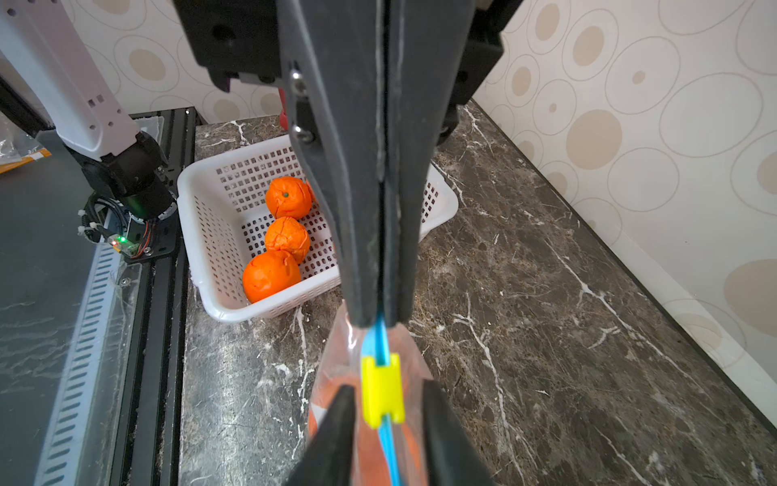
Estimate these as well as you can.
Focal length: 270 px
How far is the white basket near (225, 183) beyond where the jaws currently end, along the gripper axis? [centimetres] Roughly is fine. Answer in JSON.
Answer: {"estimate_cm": 36}
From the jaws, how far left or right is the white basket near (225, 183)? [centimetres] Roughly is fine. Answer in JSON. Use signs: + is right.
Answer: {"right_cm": -26}
